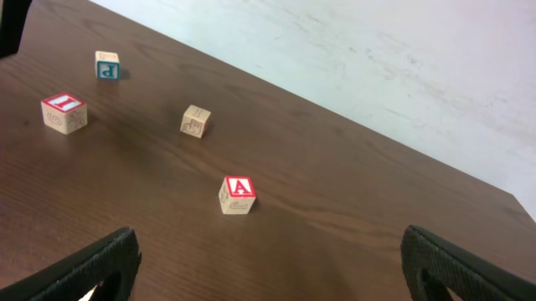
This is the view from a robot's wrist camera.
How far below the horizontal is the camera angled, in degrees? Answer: 35
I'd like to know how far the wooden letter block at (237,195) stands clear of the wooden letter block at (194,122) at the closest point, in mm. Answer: 96
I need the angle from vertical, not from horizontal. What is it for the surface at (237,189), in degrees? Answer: 89
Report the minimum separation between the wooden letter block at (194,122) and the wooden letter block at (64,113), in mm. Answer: 108
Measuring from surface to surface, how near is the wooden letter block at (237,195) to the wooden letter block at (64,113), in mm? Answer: 175
